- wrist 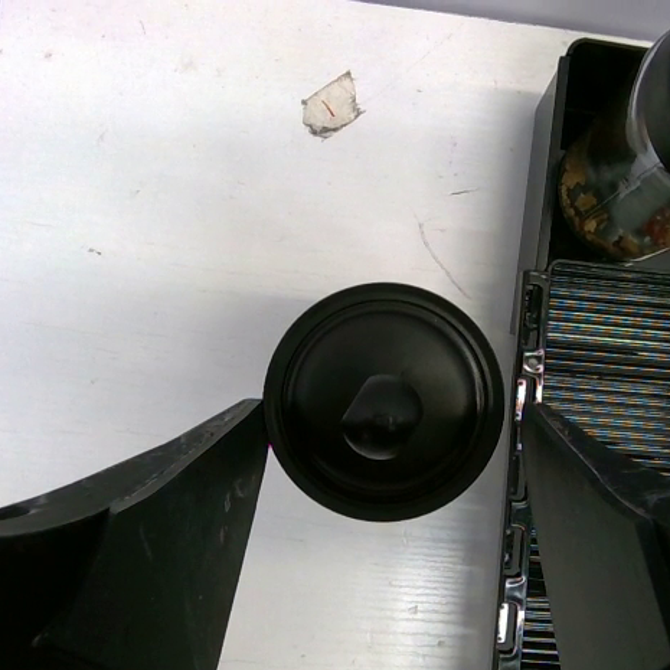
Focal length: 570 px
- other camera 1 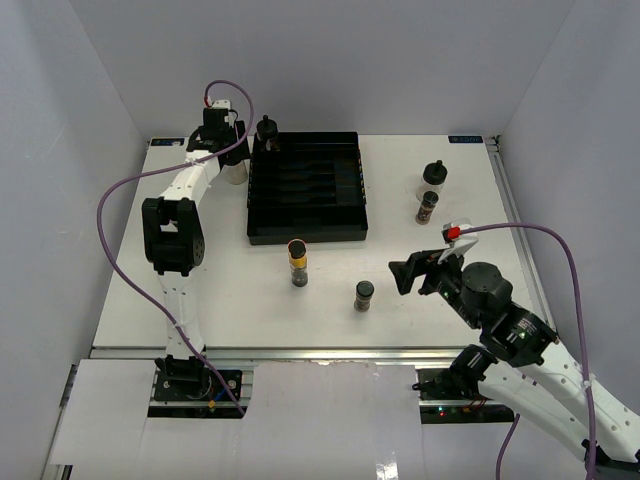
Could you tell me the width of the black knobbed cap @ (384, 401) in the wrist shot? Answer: About 2.2 inches across.
